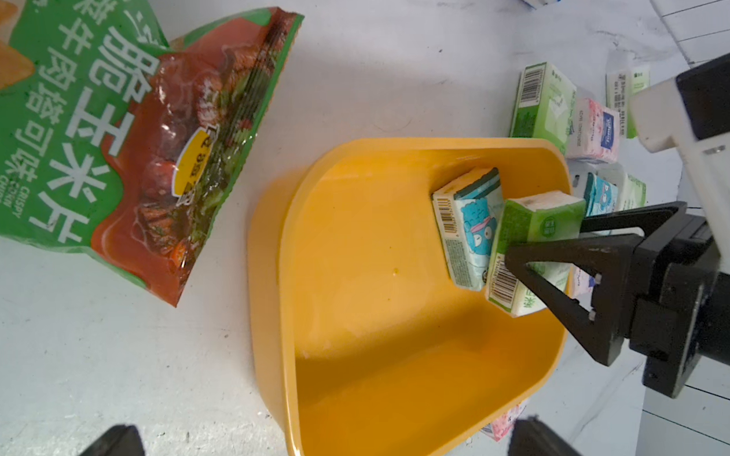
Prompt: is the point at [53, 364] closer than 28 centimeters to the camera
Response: Yes

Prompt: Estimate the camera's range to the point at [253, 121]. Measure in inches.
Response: Depth: 6.3 inches.

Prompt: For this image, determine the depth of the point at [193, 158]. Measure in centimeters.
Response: About 13.6 centimeters from the camera.

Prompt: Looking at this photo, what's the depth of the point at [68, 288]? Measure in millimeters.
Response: Approximately 155 millimeters.

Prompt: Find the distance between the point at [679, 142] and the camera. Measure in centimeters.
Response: Somewhere near 17.8 centimeters.

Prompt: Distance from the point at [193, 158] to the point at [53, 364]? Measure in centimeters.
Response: Straight line: 10.8 centimeters.

